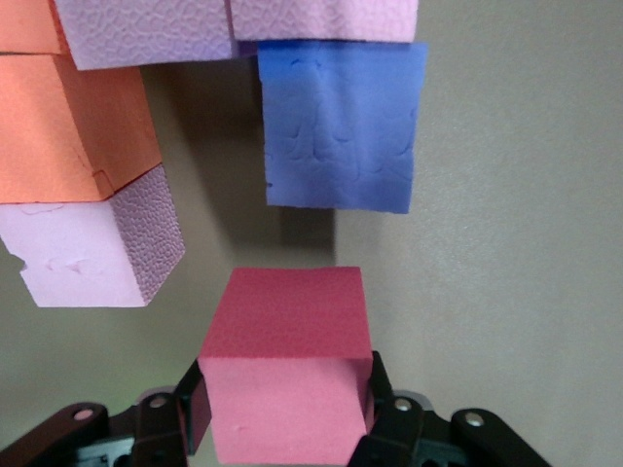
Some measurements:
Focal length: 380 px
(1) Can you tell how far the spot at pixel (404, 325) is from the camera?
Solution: I'd estimate 25.1 cm.
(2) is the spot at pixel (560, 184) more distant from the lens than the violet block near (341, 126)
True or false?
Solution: true
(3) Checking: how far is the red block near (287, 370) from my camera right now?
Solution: Its depth is about 12.6 cm.
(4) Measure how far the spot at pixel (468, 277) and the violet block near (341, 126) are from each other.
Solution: Somewhere around 13.8 cm.
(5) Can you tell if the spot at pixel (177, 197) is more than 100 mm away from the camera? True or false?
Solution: true
